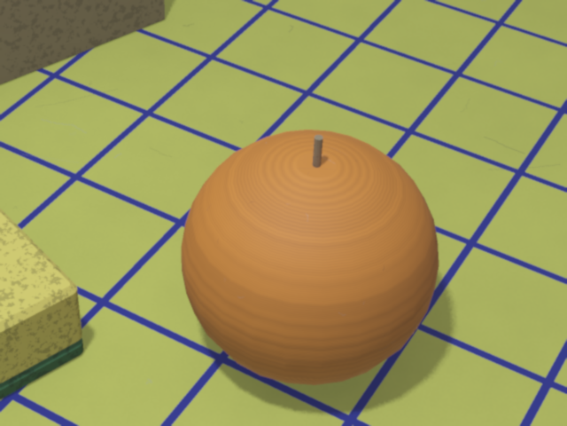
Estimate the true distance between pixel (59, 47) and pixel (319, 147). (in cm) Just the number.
19.8
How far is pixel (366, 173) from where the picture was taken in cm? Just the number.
35.1
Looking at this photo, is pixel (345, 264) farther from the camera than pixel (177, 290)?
No.
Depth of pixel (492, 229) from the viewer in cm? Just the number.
44.2
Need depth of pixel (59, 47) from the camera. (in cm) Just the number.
50.5
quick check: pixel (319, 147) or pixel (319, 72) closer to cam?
pixel (319, 147)
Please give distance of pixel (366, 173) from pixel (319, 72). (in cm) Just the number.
16.8
